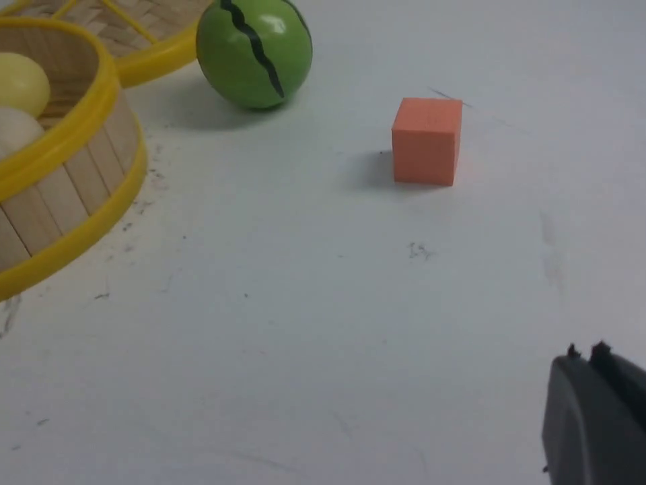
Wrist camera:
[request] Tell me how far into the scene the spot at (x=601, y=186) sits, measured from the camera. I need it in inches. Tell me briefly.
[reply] Estimated at 13.0 inches.
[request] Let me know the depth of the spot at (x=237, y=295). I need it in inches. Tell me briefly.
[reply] Somewhere near 12.1 inches.
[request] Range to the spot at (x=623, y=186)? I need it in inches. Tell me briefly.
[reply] That's 12.9 inches.
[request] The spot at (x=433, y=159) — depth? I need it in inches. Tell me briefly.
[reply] About 13.3 inches.
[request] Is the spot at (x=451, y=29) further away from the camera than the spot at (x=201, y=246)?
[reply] Yes.
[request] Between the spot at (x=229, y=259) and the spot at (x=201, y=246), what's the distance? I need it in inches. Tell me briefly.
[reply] Close to 0.8 inches.
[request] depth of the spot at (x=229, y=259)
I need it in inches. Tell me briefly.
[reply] Estimated at 12.9 inches.
